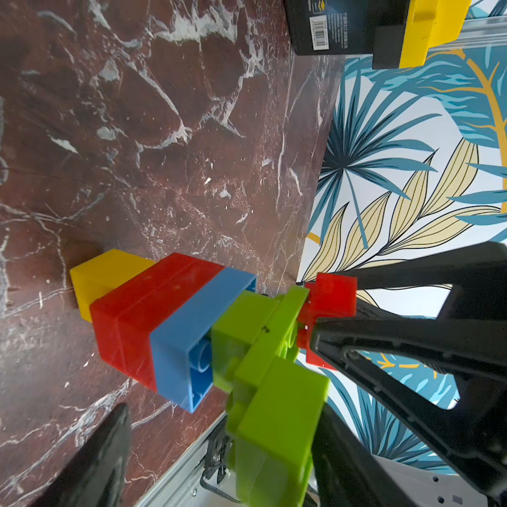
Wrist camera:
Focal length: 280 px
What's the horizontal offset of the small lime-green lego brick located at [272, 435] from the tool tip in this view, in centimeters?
1.4 centimeters right
